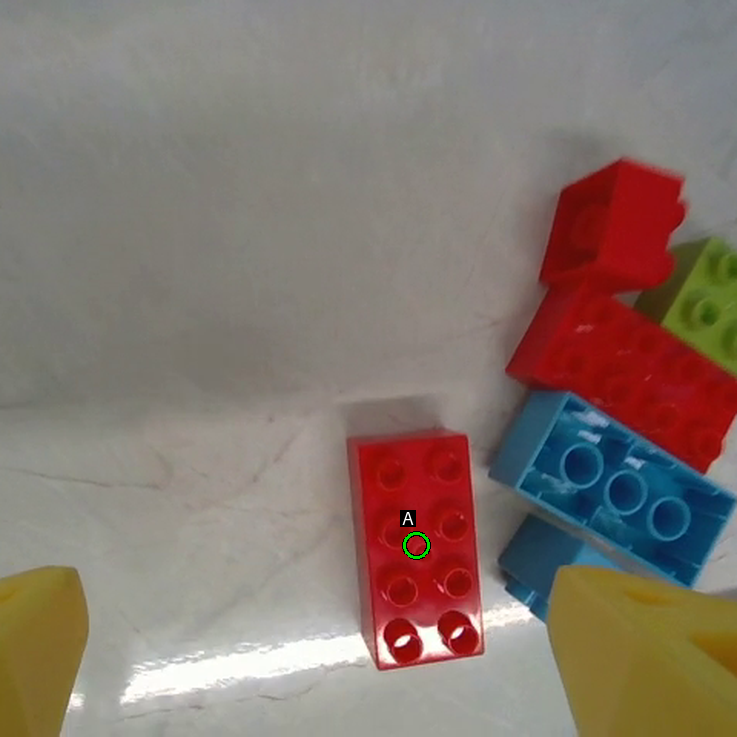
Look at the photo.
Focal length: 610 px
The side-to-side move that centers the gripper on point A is 3cm right.
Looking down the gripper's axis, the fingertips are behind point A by 6cm.
